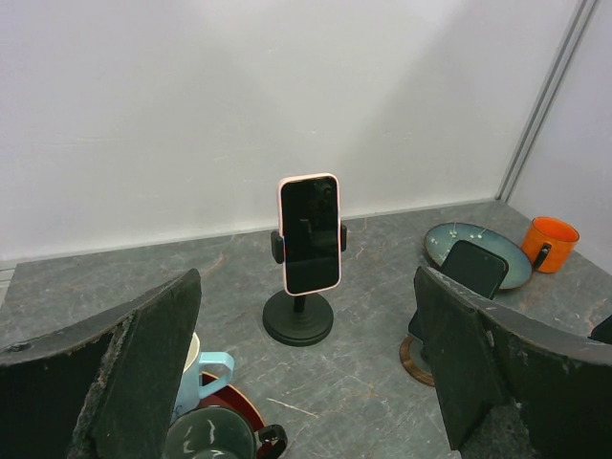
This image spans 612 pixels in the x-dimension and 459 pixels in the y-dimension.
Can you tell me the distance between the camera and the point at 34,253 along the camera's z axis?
673 millimetres

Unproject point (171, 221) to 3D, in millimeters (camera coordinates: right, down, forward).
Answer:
(-277, -19, 741)

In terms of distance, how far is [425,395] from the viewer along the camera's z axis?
1.665 feet

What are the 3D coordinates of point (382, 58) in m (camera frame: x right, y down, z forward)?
(0.134, -0.328, 0.710)

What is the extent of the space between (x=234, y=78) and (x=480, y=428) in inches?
25.57

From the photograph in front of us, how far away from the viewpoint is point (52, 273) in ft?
2.068

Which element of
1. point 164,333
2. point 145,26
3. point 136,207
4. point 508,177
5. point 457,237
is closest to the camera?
point 164,333

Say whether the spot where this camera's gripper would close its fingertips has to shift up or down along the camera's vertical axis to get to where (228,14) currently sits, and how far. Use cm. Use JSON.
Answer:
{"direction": "up", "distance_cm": 35.7}

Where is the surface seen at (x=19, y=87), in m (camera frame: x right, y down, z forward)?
(-0.424, -0.209, 0.539)

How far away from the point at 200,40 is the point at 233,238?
1.178ft

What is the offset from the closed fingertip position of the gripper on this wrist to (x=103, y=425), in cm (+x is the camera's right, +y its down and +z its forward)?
(-4.4, 2.4, -6.8)

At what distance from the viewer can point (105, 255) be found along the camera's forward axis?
0.677 m

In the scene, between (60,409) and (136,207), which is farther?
(136,207)

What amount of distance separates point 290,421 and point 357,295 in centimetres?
25.2

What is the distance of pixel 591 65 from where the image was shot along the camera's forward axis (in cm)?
80.5

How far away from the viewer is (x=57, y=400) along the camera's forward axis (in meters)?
0.067

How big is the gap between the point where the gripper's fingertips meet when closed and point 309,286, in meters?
0.334

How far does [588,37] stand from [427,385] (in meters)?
0.820

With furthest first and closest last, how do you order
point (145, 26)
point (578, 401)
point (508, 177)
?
1. point (508, 177)
2. point (145, 26)
3. point (578, 401)

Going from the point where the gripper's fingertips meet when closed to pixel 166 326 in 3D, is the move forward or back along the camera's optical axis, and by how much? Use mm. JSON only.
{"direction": "back", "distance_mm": 34}

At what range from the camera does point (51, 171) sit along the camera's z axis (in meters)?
0.614

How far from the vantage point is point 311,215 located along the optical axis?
44.7cm

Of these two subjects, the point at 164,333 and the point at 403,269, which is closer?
the point at 164,333

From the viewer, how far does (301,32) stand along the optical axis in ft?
2.081

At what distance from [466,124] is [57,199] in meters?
0.854

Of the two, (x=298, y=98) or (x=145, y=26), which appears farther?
(x=298, y=98)

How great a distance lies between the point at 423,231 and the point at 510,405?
79.4 cm
